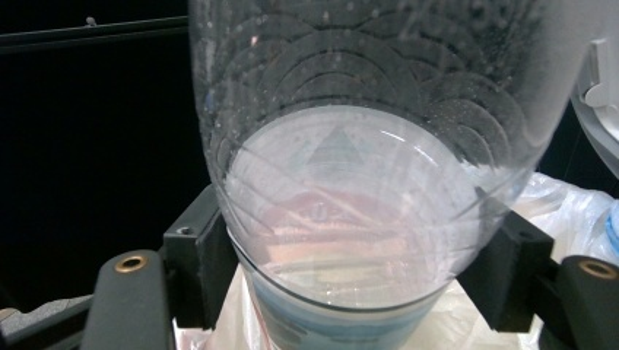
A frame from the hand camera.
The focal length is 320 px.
The camera is separated from the point at (124, 166) by 34 inches.
The camera is separated from the point at (86, 38) by 28 inches.
The camera is separated from the point at (118, 185) by 34 inches.
The camera is separated from the point at (514, 320) by 3 inches.
The camera is separated from the point at (28, 174) by 31 inches.
